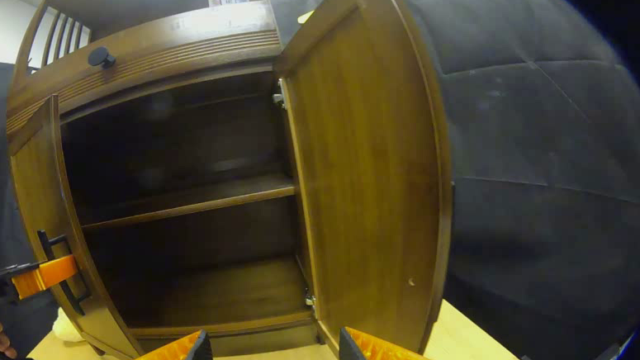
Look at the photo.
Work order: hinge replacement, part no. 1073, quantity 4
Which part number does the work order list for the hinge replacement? The work order lists part no. 1073.
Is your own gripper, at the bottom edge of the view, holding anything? No, the orange-tipped jaws at the bottom edge are apart with nothing visible between them.
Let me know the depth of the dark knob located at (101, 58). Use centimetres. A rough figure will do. Roughly 26 cm.
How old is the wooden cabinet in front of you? I can't tell the cabinet's age from a photo.
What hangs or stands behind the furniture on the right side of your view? There is a dark, black-looking covering with visible creases or seams on the right.
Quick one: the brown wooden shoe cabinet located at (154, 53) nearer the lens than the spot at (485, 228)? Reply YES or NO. YES.
